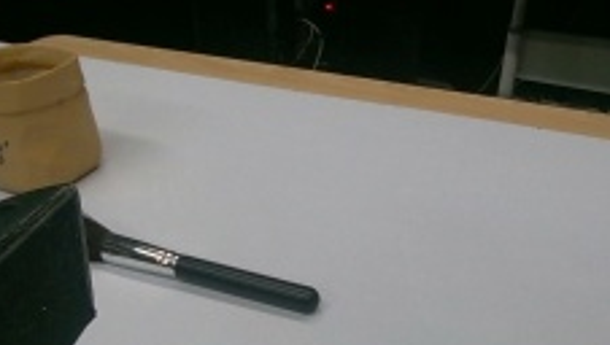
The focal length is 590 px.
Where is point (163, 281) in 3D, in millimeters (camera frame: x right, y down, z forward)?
(-71, 55, 296)

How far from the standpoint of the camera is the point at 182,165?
0.402 meters

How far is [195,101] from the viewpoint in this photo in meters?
0.497

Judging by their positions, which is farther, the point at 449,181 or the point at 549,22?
the point at 549,22

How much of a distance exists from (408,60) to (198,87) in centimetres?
133.0

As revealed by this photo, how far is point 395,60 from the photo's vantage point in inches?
71.37

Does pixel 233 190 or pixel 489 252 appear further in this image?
pixel 233 190

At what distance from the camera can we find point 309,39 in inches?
80.34

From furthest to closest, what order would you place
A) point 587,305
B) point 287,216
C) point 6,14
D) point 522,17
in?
point 522,17, point 6,14, point 287,216, point 587,305

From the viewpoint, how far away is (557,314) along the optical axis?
10.36 inches

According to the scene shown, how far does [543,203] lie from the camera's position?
1.119 feet

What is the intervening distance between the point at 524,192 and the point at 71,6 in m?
1.198

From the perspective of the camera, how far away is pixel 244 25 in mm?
1701

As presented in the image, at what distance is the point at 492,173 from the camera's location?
1.227 ft

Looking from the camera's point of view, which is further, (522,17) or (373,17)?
(373,17)

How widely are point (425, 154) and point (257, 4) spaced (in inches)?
54.26

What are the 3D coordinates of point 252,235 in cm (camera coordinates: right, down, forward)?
(-2.9, 3.6, 32.8)

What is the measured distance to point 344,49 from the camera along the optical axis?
2039 millimetres

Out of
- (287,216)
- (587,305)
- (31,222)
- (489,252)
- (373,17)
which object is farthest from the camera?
(373,17)

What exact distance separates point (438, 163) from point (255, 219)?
0.432ft

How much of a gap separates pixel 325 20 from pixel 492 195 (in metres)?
1.817

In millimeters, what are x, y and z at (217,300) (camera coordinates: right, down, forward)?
(-42, 62, 282)

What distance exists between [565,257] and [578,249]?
1.1cm
